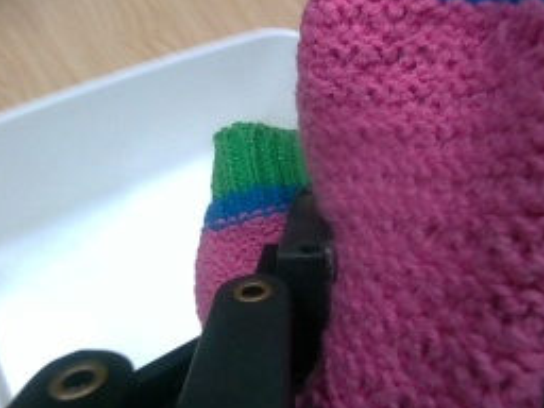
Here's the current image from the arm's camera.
How far from the camera would you say the spot at column 275, row 377 is? A rough figure will do. Around 2 inches.
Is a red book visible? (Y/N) N.
